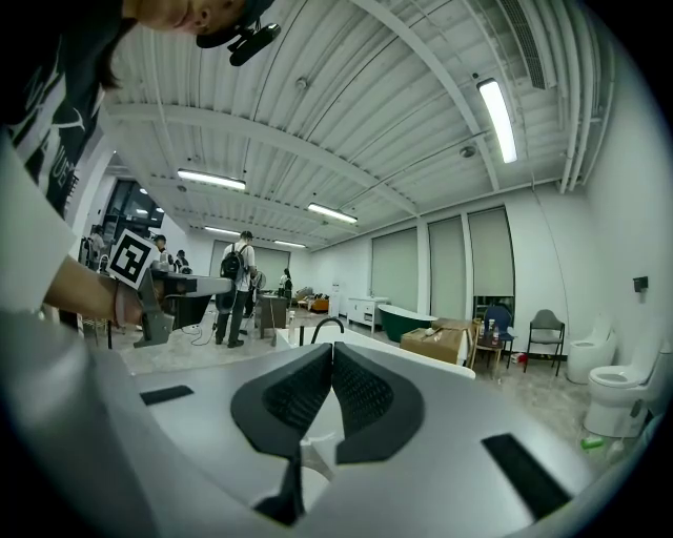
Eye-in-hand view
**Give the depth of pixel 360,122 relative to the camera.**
about 4.9 ft

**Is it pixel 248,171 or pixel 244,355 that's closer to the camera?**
pixel 244,355

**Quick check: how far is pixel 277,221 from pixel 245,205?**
about 3.8 ft

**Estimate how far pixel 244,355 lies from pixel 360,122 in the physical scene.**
about 11.0 ft

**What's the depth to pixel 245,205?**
about 11.9 ft

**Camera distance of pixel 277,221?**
about 15.3 ft

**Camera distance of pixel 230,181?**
about 7.0 ft

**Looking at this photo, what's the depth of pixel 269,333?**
about 9.2 ft

